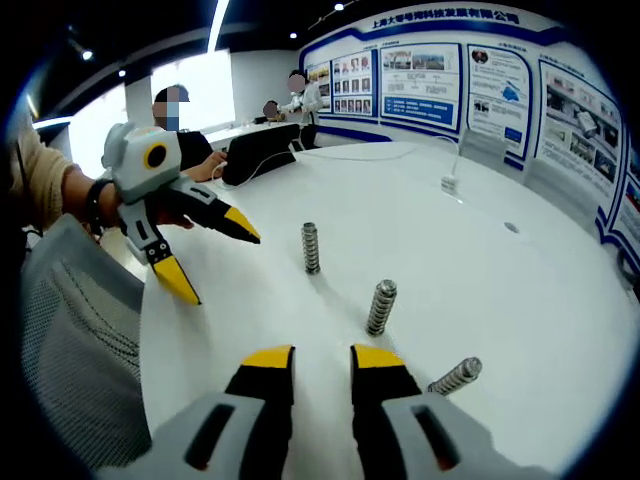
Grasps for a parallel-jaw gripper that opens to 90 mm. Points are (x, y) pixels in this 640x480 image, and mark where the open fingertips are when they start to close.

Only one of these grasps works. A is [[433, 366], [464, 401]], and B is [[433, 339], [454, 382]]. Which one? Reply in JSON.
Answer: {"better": "A", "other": "finger_hits_object"}

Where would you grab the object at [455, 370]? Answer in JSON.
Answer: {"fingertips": [[438, 361], [462, 403]]}

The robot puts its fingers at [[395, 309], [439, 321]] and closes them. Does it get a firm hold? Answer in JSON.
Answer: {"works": false, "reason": "finger_hits_object"}

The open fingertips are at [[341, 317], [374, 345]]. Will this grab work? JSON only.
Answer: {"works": false, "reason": "misses"}

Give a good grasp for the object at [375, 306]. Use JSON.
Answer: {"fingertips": [[357, 305], [403, 317]]}

